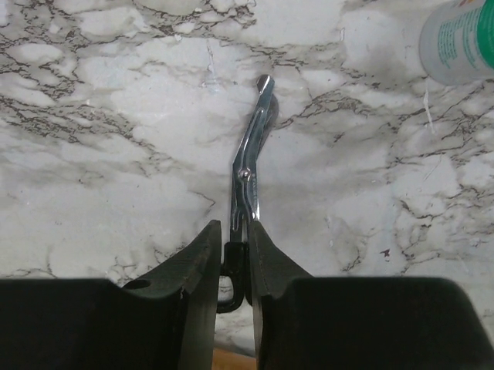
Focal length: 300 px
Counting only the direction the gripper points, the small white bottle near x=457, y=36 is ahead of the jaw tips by 6.7 cm.
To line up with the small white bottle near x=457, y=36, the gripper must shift right.
